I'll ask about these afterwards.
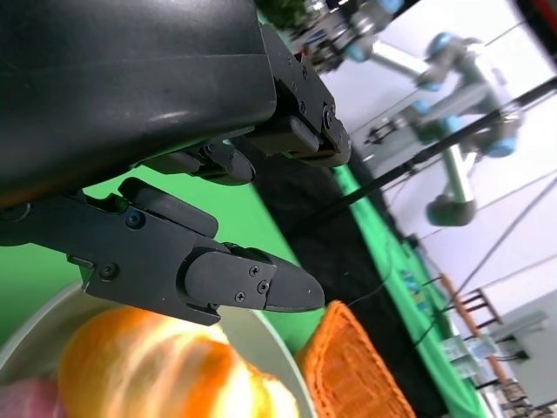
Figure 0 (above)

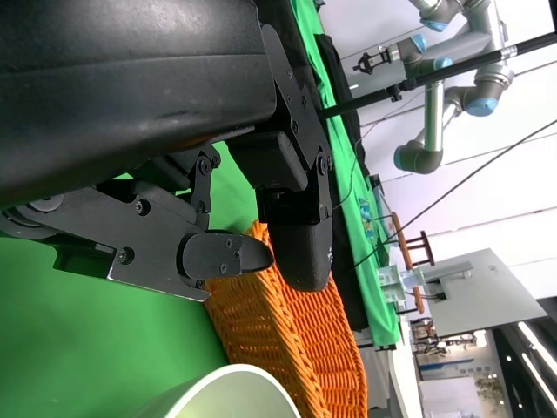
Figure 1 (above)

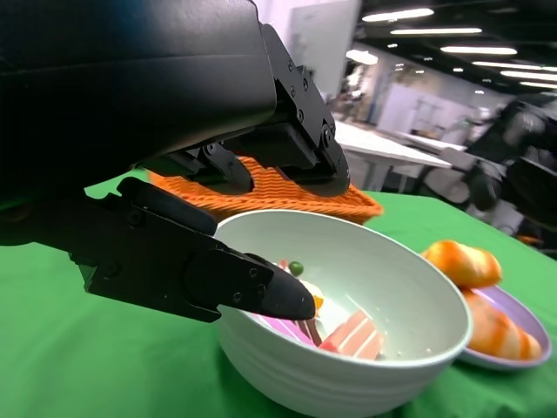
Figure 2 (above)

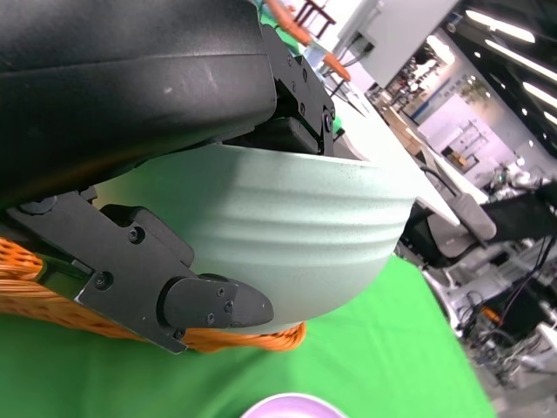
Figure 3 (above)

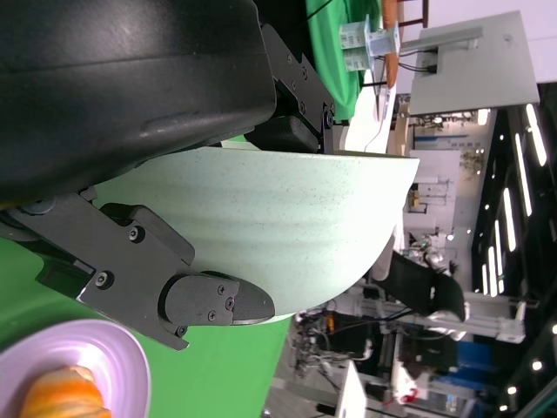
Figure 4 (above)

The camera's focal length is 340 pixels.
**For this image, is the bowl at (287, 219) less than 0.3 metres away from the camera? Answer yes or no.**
Yes.

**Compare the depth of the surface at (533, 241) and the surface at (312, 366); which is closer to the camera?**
The surface at (312, 366), by the look of it.

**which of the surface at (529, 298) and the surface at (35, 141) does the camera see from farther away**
The surface at (529, 298) is the more distant one.

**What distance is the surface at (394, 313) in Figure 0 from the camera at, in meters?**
0.87 metres, roughly.

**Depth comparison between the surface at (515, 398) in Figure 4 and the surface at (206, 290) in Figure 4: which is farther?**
The surface at (515, 398) in Figure 4 lies farther out.

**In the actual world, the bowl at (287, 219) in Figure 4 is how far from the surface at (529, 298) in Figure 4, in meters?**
Looks like 5.24 metres.

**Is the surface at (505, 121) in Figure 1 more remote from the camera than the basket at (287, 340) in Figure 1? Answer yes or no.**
Yes.

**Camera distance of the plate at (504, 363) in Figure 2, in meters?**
It's roughly 0.31 metres from the lens.

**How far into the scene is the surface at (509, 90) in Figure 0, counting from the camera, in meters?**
The surface at (509, 90) in Figure 0 sits about 1.46 metres away.

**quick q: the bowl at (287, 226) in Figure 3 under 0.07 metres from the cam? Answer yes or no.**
No.

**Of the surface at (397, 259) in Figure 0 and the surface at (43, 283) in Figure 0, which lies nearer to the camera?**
It looks like the surface at (43, 283) in Figure 0 is nearer.

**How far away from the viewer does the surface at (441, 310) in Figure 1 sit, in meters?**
1.29 metres.

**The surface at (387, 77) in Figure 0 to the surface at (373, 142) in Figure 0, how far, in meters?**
About 0.53 metres, straight-line.

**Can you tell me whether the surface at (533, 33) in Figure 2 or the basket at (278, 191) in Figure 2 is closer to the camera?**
The basket at (278, 191) in Figure 2.

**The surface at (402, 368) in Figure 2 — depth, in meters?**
Approximately 0.17 metres.

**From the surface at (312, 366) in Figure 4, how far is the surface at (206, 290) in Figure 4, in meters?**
Looks like 2.88 metres.

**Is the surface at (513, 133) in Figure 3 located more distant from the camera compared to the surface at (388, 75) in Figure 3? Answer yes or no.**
Yes.

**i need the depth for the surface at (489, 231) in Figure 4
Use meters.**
The surface at (489, 231) in Figure 4 sits about 4.89 metres away.

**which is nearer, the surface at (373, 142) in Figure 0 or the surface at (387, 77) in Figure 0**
The surface at (373, 142) in Figure 0 sits closer.

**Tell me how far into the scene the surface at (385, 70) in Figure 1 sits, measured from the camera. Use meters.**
1.41 metres from the camera.

